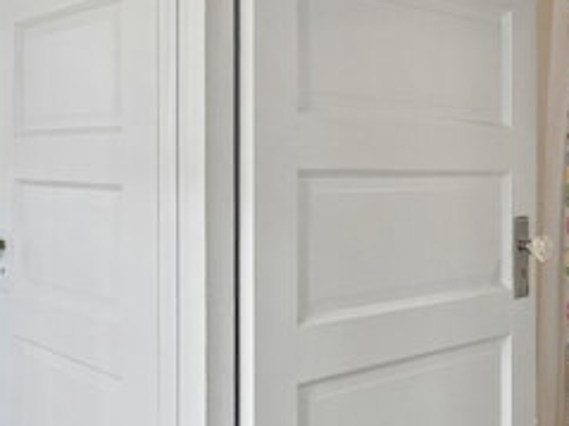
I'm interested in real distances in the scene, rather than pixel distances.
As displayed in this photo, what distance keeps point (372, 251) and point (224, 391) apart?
36 cm

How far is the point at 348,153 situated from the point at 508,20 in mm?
594

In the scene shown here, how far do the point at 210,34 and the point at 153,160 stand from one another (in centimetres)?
23

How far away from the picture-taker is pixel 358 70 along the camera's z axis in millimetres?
1219

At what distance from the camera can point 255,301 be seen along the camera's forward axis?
42.6 inches

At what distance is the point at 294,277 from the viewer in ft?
3.71

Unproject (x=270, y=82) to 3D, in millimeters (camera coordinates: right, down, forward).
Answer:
(-24, -207, 1084)

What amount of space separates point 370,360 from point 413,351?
0.11m

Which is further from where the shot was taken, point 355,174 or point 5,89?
point 5,89

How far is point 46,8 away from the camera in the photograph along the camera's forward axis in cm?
137

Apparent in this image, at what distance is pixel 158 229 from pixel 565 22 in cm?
174

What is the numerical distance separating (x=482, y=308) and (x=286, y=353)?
1.72 feet

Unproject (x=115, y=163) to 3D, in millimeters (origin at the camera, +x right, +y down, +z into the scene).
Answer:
(-302, -90, 1215)

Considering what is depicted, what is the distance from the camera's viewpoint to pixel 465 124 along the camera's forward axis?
142cm

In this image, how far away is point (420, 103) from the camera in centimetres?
133

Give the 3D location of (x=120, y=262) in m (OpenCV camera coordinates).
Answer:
(-0.29, 0.09, 1.22)

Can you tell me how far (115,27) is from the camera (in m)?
1.22

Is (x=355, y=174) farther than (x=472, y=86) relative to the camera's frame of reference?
No

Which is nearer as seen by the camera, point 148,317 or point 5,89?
point 148,317

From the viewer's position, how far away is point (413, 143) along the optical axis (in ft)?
4.28

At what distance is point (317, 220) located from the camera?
117 centimetres
